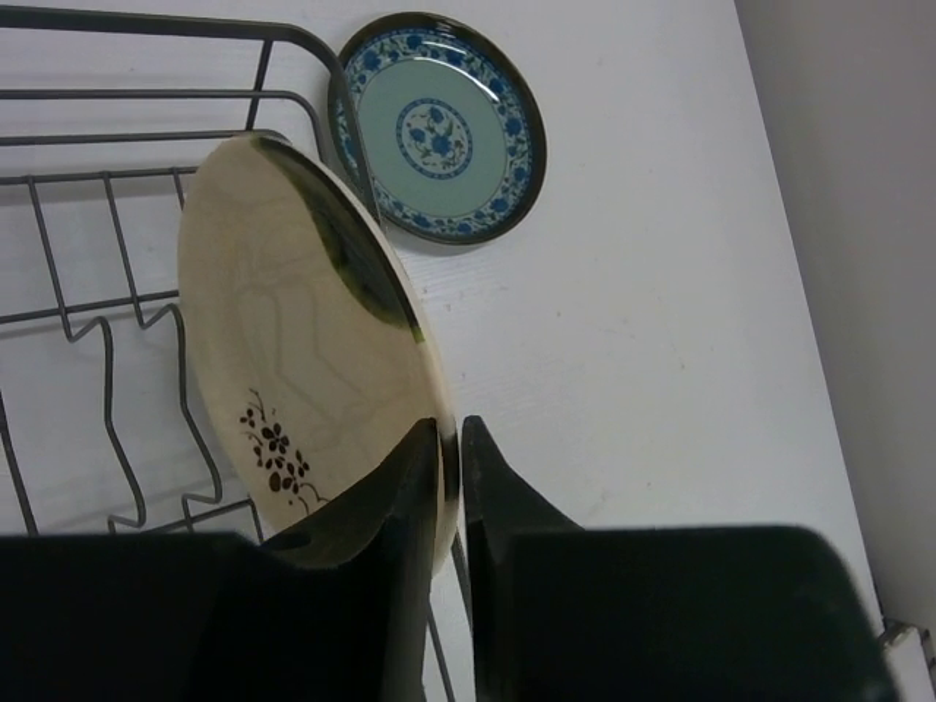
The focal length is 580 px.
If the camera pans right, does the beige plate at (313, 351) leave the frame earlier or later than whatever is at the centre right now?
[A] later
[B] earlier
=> [B]
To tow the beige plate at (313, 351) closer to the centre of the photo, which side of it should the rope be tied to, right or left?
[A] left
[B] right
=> [B]
